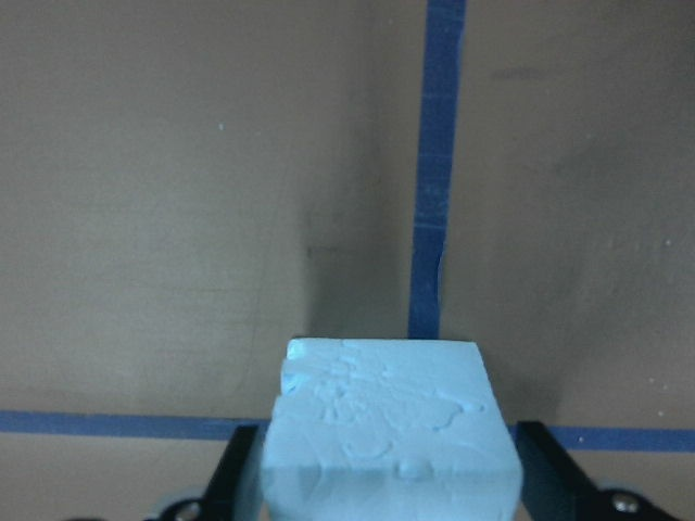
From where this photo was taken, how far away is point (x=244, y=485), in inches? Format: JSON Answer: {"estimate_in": 5.0}
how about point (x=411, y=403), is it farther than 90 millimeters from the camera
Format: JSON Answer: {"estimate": true}
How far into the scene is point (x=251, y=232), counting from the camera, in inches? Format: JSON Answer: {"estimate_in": 6.1}
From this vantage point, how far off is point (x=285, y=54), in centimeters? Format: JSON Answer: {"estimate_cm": 13.7}
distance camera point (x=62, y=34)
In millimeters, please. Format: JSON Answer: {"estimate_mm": 137}
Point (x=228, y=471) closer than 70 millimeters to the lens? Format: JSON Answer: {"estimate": false}
